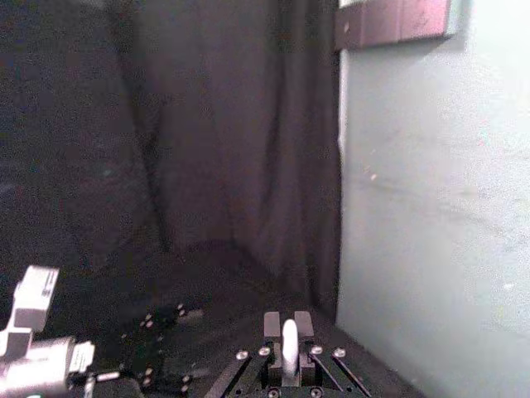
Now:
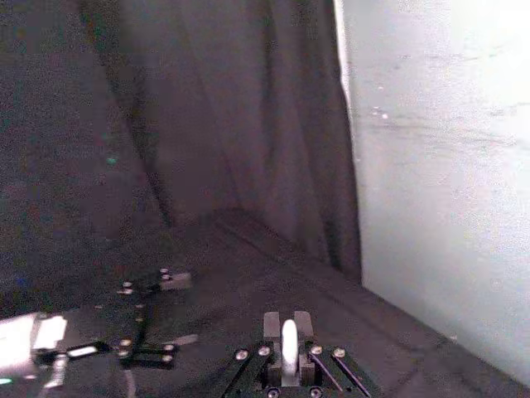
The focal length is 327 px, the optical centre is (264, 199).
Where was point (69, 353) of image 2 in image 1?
[97, 378]
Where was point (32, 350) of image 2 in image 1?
[67, 372]
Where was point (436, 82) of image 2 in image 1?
[421, 158]
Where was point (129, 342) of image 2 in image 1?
[152, 371]
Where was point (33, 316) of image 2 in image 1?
[67, 340]
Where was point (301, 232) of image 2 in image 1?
[285, 268]
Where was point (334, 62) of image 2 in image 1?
[335, 123]
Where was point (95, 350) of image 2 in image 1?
[119, 376]
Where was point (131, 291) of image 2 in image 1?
[151, 324]
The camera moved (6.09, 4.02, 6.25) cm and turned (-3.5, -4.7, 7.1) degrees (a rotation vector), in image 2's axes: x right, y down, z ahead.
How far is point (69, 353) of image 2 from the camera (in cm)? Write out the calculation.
Match in image 1: (97, 378)
Lens distortion: small
Corrected for the turn = (97, 378) rotated by (3.5, 4.7, -7.1) degrees = (154, 364)
Shift in x = 154 − 69 = 85 px
Pixels from centre = 154 − 264 = -110 px
Depth = (focal length × move right − pixels from centre × move ahead) / shift = (327 × 6.09 − (-110) × 6.25) / 85 = (1991.43 − (-687.5)) / 85 = 2678.93 / 85 = 31.5 cm
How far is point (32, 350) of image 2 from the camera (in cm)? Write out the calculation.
Match in image 1: (67, 372)
Lens distortion: small
Corrected for the turn = (67, 372) rotated by (3.5, 4.7, -7.1) degrees = (127, 360)
Shift in x = 127 − 32 = 95 px
Pixels from centre = 127 − 264 = -137 px
Depth = (focal length × move right − pixels from centre × move ahead) / shift = (327 × 6.09 − (-137) × 6.25) / 95 = (1991.43 − (-856.25)) / 95 = 2847.68 / 95 = 30.0 cm
